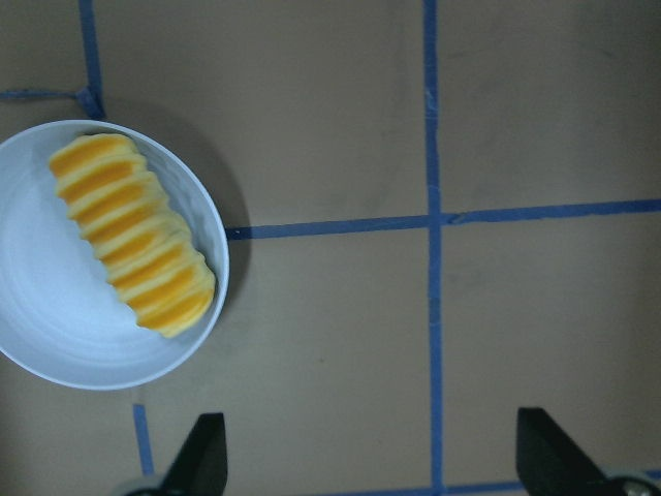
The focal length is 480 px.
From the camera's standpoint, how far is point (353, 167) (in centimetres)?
36.0

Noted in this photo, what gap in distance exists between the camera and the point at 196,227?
359 mm

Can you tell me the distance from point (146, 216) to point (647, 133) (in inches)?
14.64

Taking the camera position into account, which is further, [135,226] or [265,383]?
[265,383]

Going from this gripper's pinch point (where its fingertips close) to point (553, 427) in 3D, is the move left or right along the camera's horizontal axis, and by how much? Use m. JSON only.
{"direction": "right", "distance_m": 0.048}

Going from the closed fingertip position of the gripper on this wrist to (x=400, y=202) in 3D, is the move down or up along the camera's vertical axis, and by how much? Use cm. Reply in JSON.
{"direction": "up", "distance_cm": 9.3}

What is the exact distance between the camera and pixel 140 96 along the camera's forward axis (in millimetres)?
348

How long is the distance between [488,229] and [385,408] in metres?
0.169

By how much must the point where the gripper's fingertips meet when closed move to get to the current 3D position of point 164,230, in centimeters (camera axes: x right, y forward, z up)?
(-13.0, 17.1, 7.0)

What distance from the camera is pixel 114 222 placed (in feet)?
1.047

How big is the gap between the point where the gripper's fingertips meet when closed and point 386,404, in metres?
0.250

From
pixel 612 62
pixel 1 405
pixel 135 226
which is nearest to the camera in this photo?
pixel 135 226

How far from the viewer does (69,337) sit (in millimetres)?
375

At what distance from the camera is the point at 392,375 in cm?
39.2

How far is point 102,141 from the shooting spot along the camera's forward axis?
12.60 inches

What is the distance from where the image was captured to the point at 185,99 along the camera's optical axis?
348mm

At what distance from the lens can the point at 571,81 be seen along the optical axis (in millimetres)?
351

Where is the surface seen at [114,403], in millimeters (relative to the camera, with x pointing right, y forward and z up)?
(-183, 393, -131)

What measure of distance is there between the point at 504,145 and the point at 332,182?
13.3cm

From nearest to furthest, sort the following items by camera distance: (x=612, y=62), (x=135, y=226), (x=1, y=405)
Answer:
(x=135, y=226) → (x=612, y=62) → (x=1, y=405)

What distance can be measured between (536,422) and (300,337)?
10.47 inches

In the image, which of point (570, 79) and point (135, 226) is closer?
point (135, 226)

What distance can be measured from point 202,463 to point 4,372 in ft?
1.178

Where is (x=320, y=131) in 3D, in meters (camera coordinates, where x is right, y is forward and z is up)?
(-0.012, 0.354, 0.084)

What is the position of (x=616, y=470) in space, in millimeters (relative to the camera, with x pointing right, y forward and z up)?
(244, 414, -197)

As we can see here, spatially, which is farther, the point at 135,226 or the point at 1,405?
the point at 1,405

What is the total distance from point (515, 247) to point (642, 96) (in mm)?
144
